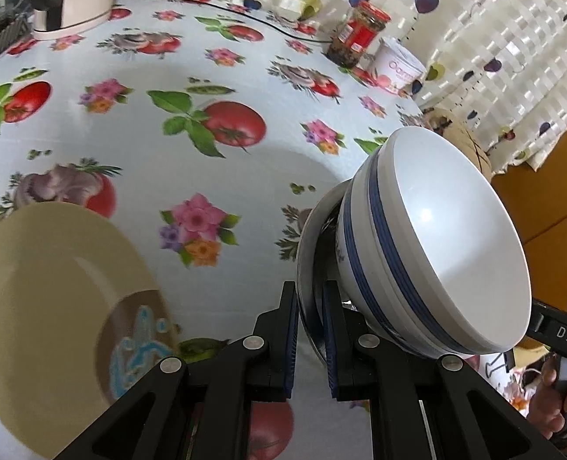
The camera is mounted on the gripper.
Prompt: Seen from the camera, which is farther off, the surface at x=271, y=160 or the surface at x=213, y=262?
Response: the surface at x=271, y=160

Prompt: Measured from the camera, is the surface at x=313, y=444 farther than the surface at x=96, y=87?
Response: nope

Prompt: Give the 3D distance separating the surface at x=142, y=415 and the surface at x=313, y=444. (in centimetres)
Response: 14.4 centimetres

Prompt: Estimate how far the surface at x=352, y=46 lies from the surface at x=489, y=258 in the physical scene. (in centimetres)
Response: 43.5 centimetres

